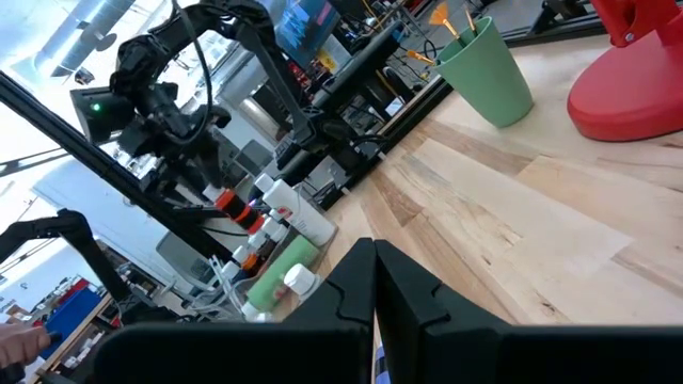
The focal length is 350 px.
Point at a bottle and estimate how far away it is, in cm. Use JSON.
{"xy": [281, 197], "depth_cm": 59.4}
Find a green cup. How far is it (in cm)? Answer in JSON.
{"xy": [477, 67], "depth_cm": 40.9}
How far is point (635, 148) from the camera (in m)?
0.29
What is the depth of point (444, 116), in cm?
64.9
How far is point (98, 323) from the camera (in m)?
2.90
